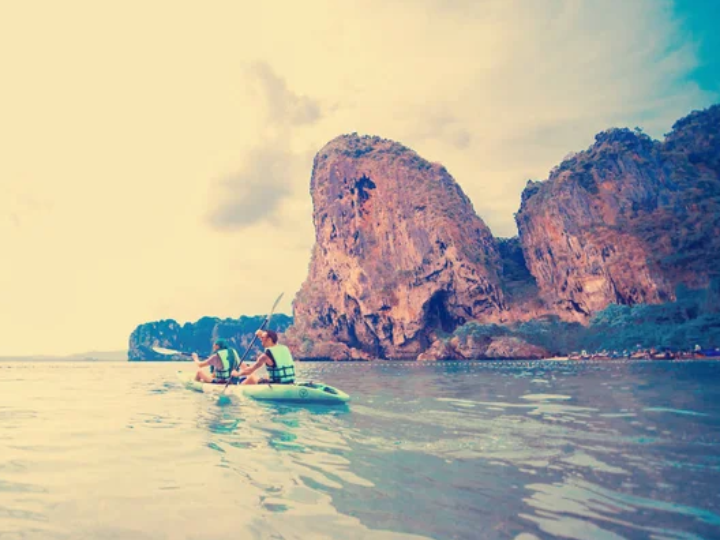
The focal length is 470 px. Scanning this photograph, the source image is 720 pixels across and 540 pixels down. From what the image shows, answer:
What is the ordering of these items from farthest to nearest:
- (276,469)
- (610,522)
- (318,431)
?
1. (318,431)
2. (276,469)
3. (610,522)

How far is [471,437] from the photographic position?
9860 mm

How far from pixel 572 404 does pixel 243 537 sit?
1393cm

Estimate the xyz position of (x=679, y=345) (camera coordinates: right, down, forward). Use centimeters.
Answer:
(5238, 1250, 7830)

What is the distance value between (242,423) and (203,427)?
3.71 feet

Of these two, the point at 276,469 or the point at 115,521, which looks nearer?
the point at 115,521

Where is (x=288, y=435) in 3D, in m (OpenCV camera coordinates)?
(-1.68, 3.88, 11.05)

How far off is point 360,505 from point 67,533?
10.5ft

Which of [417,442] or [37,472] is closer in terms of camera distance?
[37,472]

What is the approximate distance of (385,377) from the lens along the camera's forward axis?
4014 centimetres

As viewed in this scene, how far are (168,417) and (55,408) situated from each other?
6337mm

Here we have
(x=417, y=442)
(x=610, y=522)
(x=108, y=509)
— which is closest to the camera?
(x=610, y=522)

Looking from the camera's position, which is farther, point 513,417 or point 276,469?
point 513,417

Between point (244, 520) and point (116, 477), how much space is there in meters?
3.21

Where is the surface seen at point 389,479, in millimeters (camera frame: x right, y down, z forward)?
(418, 3017, 6814)

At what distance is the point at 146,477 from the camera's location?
287 inches

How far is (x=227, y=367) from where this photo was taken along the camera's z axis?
72.8 feet

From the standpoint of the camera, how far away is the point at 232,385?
20538mm

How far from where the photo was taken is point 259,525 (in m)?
5.13

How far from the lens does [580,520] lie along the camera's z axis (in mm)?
4942

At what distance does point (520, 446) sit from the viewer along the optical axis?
8813mm

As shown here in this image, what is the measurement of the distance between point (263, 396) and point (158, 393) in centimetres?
895

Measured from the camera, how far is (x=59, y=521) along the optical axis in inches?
213
